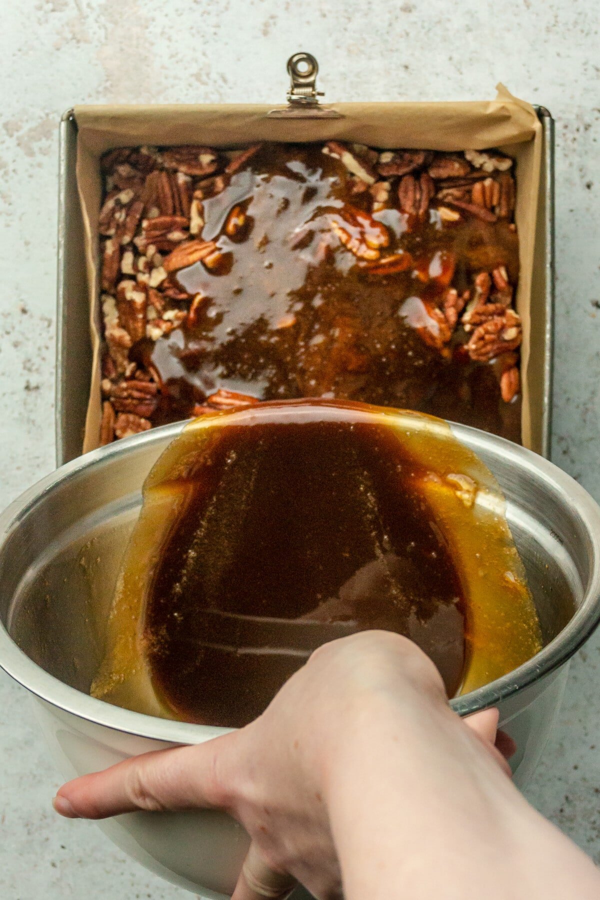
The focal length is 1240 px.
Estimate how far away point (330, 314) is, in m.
0.566
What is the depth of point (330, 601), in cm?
47.9
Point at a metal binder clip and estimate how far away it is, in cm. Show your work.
Position in the image: (304, 91)
Endpoints: (300, 53), (307, 118)
Apparent span = sqrt((307 - 300)**2 + (118 - 53)**2) = 65 px
Actual span ~ 2.9 cm
Depth = focal length * actual span / apparent span = 1240 * 2.9 / 65 = 55.3 cm
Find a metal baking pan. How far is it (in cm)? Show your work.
Position in the image: (77, 292)
Endpoints: (59, 299), (552, 277)
Apparent span = sqrt((552 - 59)**2 + (299 - 277)**2) = 493 px
Actual span ~ 22.1 cm
Depth = focal length * actual span / apparent span = 1240 * 22.1 / 493 = 55.6 cm
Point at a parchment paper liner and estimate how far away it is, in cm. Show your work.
Position in the image: (355, 125)
Endpoints: (78, 165), (535, 190)
Apparent span = sqrt((535 - 78)**2 + (190 - 165)**2) = 458 px
Actual span ~ 20.7 cm
Depth = focal length * actual span / apparent span = 1240 * 20.7 / 458 = 56.0 cm
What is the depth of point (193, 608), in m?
0.491
